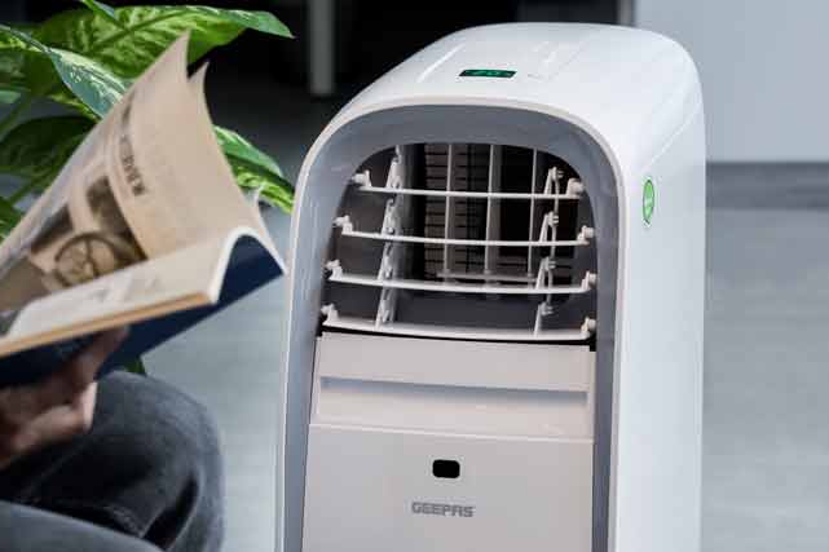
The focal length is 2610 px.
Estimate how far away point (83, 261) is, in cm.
198.5
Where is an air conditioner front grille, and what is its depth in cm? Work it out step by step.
Location: (464, 247)
Endpoints: (333, 244), (594, 252)
Apparent span = √((594 − 333)² + (252 − 244)²) = 261 px
Real span ≈ 26.0 cm
Depth = focal length × real span / apparent span = 2610 × 26.0 / 261 = 260.0 cm
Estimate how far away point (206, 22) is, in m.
3.21
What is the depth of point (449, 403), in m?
2.56
